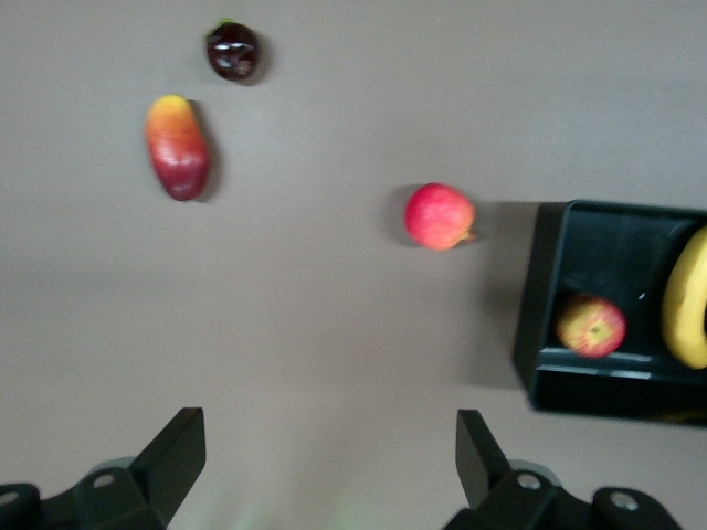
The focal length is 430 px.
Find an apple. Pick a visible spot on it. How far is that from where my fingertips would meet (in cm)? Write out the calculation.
Where the fingertips would meet: at (330, 431), depth ~ 16.4 cm
Apple: at (590, 325), depth ~ 48.4 cm
Ahead = object depth - fingertip depth = 48.4 - 16.4 = 32.0 cm
Right of the fingertips ~ 27.6 cm
Down from the fingertips ~ 0.1 cm
Distance = sqrt(ahead**2 + right**2 + down**2) = sqrt(32.0**2 + 27.6**2 + 0.1**2) = 42.3 cm
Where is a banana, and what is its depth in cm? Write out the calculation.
Location: (686, 289)
Edges: (684, 248), (684, 363)
Apparent size = 363 - 248 = 115 px
True size ~ 14.5 cm
Distance from the camera = focal length * true size / apparent size = 430 * 14.5 / 115 = 54.2 cm
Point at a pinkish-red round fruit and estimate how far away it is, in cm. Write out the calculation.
Location: (440, 214)
Edges: (404, 216), (474, 216)
Apparent size = 474 - 404 = 70 px
True size ~ 7.7 cm
Distance from the camera = focal length * true size / apparent size = 430 * 7.7 / 70 = 47.3 cm
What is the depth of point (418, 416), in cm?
60.1
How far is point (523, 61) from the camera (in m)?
0.491
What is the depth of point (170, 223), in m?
0.558
